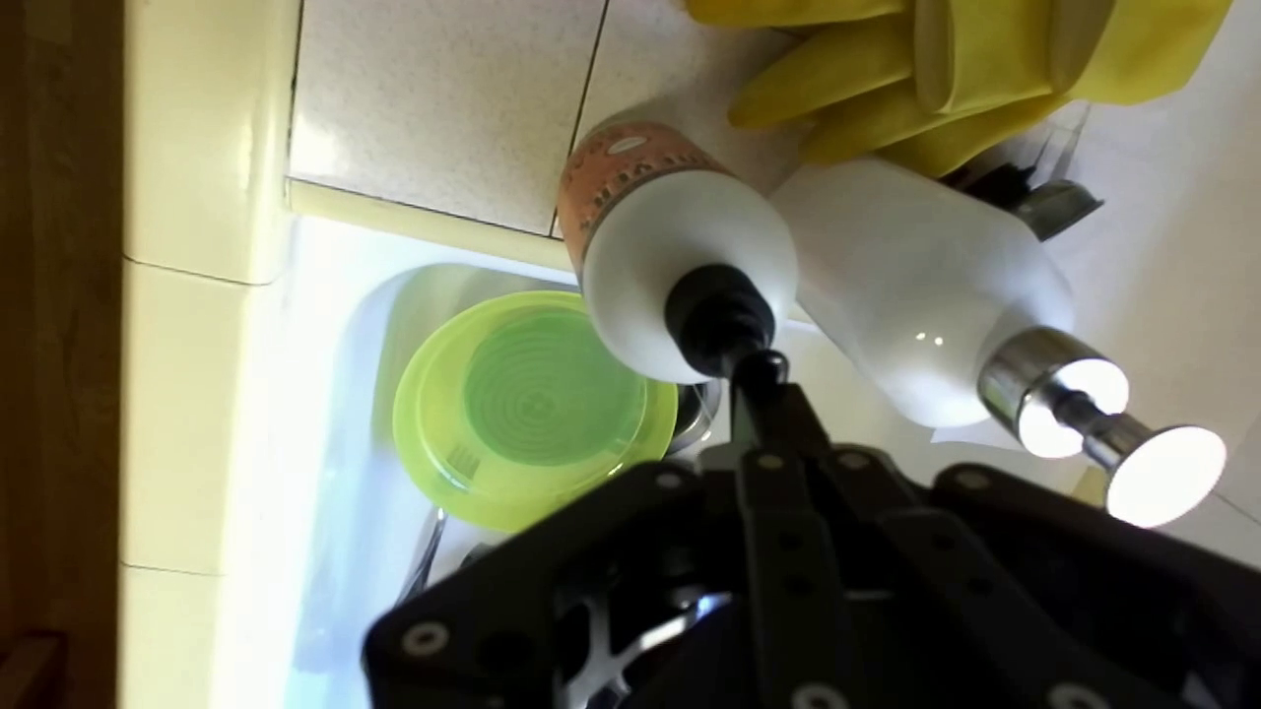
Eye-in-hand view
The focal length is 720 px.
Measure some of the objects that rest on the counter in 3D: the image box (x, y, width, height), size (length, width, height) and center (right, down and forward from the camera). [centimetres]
- yellow rubber glove: [728, 15, 185, 113]; [6.8, 2.5, 4.3]; [7.0, -11.3, 28.8] cm

